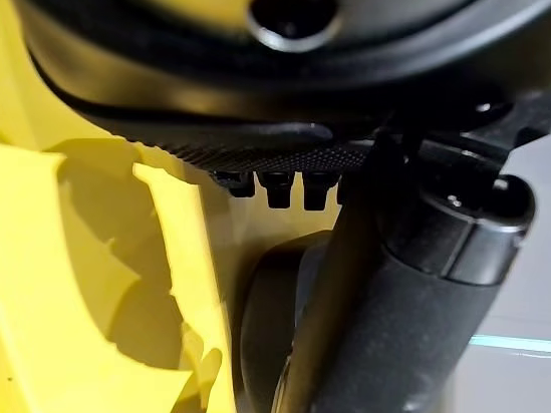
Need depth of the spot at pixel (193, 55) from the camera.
2.1 inches

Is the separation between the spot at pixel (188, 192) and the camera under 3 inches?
no

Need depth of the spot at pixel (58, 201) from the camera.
3.9 inches

